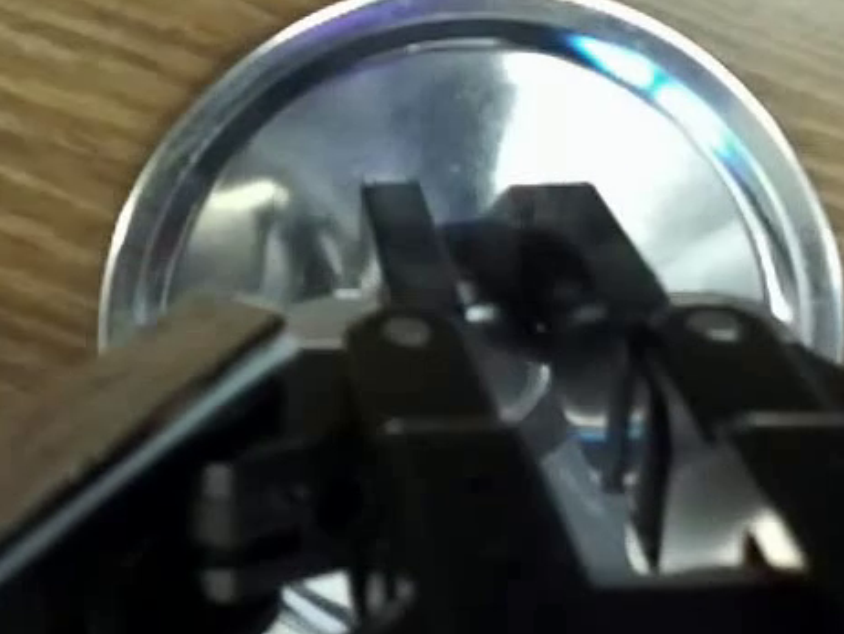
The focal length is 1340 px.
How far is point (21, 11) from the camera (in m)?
0.175
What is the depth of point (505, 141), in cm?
17.5
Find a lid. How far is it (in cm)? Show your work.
Location: (274, 172)
Edge pixels: (149, 162), (803, 171)
Size in pixels = sqrt((803 - 149)^2 + (171 - 162)^2) = 654 px
Real size ≈ 8.6 cm
Distance = focal length * real size / size in pixels = 1340 * 8.6 / 654 = 17.6 cm
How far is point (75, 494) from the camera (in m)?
0.102
